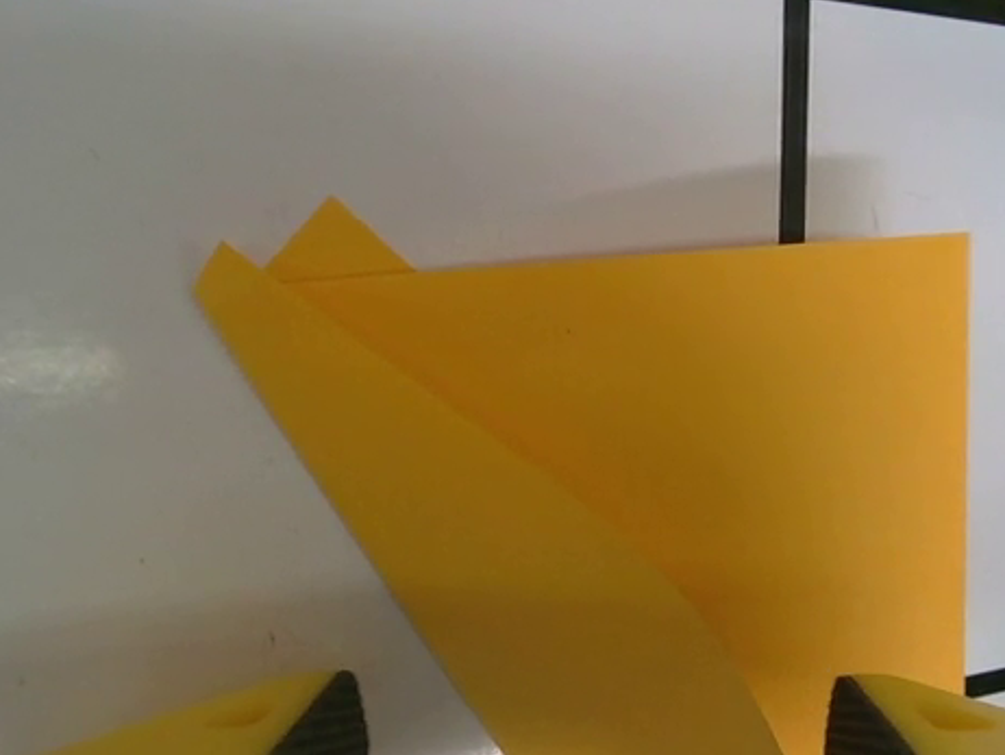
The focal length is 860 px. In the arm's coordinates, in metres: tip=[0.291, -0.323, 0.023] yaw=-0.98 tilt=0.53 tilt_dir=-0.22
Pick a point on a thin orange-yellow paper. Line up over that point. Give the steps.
Thin orange-yellow paper: pixel (614, 699)
Spot straight below the gripper: (583, 698)
Gap right in the image ~ 0.003 m
Gap up in the image ~ -0.001 m
Image right, in the arm's axes = (cos(yaw), sin(yaw)) = (cos(-0.98), sin(-0.98)) = (0.557, -0.830)
Image up, in the arm's axes = (-sin(yaw), cos(yaw)) = (0.830, 0.557)
Move = gap right * image right + gap up * image up = 0.003 * (0.557, -0.830) + (-0.001) * (0.830, 0.557) = (0.001, -0.003) m
New position = tip + move = (0.291, -0.323) + (0.001, -0.003) = (0.292, -0.326) m
Length of the move = sqrt(0.001**2 + (-0.003)**2) = 0.003 m
Lined up to begin with (within 0.02 m)? 0.003 < 0.02, so yes
